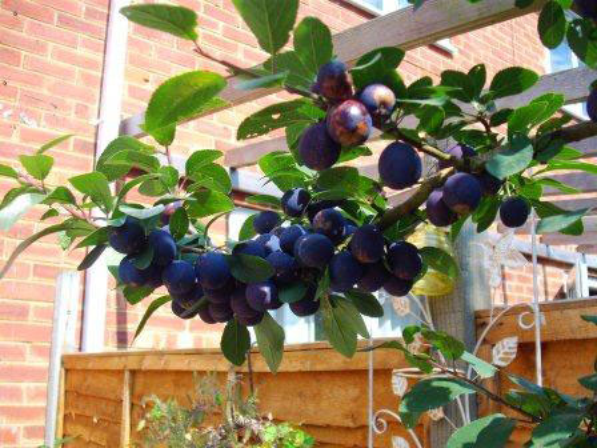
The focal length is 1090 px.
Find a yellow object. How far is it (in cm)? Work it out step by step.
Pixel: (432, 275)
Edge pixels: (429, 224), (435, 295)
Span in pixels = sqrt((435 - 429)^2 + (295 - 224)^2) = 71 px
Actual span: about 11.9 cm
Depth = focal length * actual span / span in pixels = 1090 * 11.9 / 71 = 182.7 cm
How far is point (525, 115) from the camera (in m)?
0.999
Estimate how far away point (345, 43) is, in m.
2.300
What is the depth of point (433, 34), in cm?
205.4
